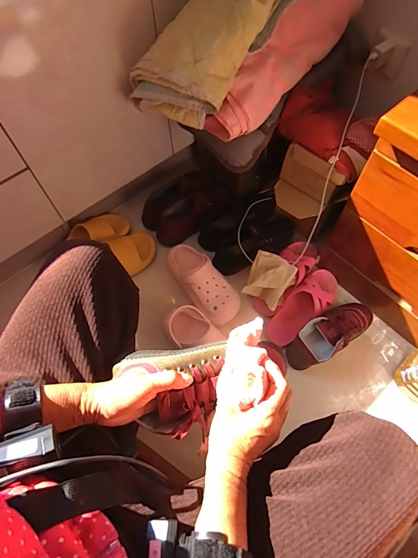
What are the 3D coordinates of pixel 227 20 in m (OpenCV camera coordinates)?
(0.033, -0.463, 0.619)

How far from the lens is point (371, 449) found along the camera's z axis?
371 mm

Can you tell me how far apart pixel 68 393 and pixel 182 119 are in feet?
1.939

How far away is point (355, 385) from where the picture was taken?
831mm

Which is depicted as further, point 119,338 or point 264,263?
point 264,263

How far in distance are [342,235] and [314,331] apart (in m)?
0.301

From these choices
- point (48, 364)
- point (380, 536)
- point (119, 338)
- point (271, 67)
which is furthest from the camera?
point (271, 67)

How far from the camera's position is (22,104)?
977 millimetres

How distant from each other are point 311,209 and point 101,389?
26.50 inches

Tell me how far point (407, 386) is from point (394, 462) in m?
0.518

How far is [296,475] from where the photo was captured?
37.6 centimetres

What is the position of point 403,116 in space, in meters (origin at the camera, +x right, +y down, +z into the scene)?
(0.304, -0.253, 0.540)

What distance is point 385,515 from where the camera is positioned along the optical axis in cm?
34.2

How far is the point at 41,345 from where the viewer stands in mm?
437

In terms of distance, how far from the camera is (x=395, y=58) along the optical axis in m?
0.853

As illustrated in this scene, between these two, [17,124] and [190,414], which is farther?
[17,124]

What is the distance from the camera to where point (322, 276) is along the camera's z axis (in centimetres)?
95.2

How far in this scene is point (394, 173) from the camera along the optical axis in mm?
615

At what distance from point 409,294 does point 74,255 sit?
2.346ft

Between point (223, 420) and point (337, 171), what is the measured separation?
2.021 feet

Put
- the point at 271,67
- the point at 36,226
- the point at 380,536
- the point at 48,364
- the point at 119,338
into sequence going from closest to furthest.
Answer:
the point at 380,536, the point at 48,364, the point at 119,338, the point at 271,67, the point at 36,226

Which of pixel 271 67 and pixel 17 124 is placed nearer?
pixel 271 67

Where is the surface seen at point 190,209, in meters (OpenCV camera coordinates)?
(-0.053, -0.201, 1.001)
